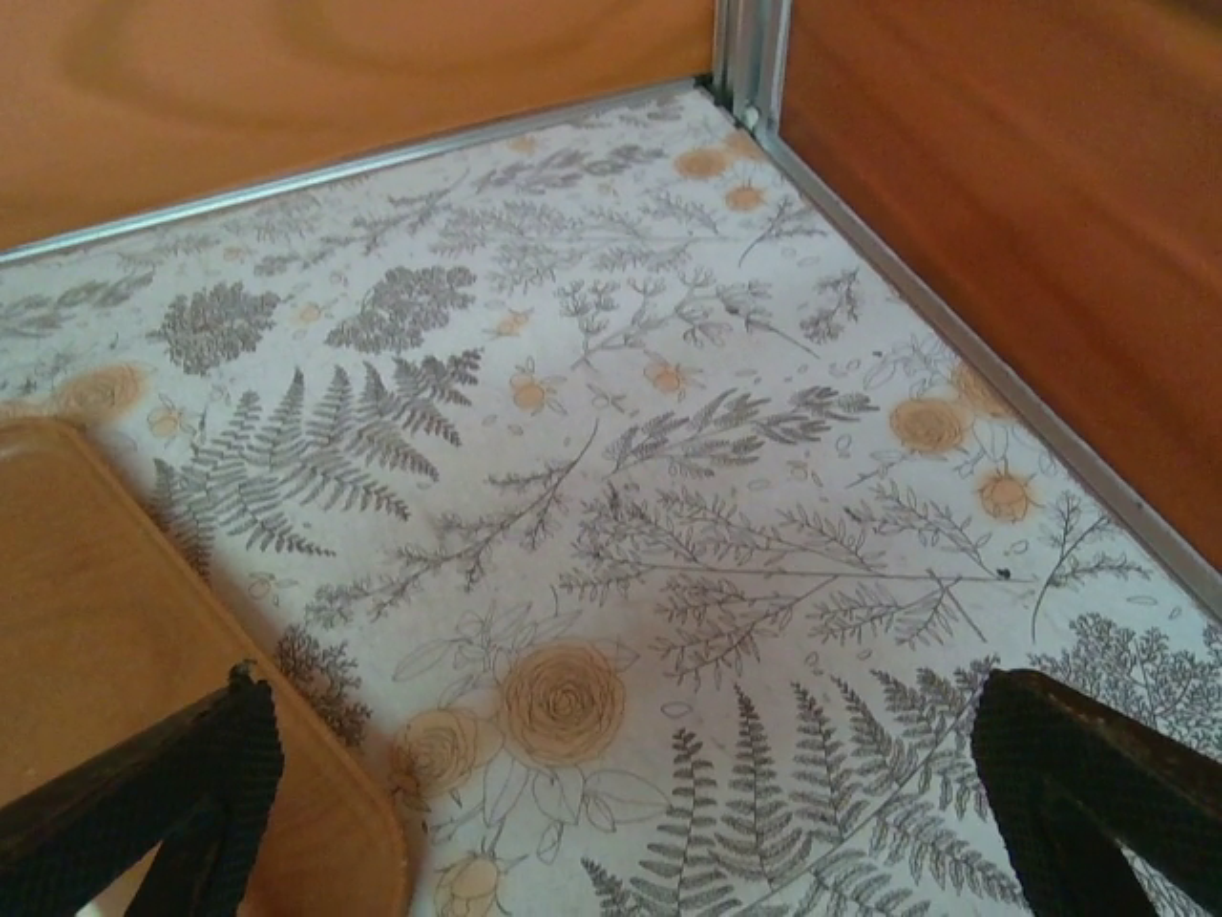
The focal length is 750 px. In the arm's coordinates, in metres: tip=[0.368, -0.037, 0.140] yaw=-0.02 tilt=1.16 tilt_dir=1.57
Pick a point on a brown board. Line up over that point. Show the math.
Brown board: pixel (1028, 144)
Spot straight below the gripper: (654, 899)
Offset right in the picture ≈ 0.168 m
Offset up in the picture ≈ 0.261 m
Picture right, in the arm's axes = (cos(yaw), sin(yaw)) = (cos(-0.02), sin(-0.02)) = (1.000, -0.020)
Picture up, in the arm's axes = (-sin(yaw), cos(yaw)) = (0.020, 1.000)
Move = offset right * picture right + offset up * picture up = 0.168 * (1.000, -0.020) + 0.261 * (0.020, 1.000) = (0.173, 0.258) m
Goal = tip + move = (0.368, -0.037) + (0.173, 0.258) = (0.541, 0.221) m
Length of the move = sqrt(0.173^2 + 0.258^2) = 0.311 m
Lined up already (within 0.02 m)? 0.311 >= 0.02, so no
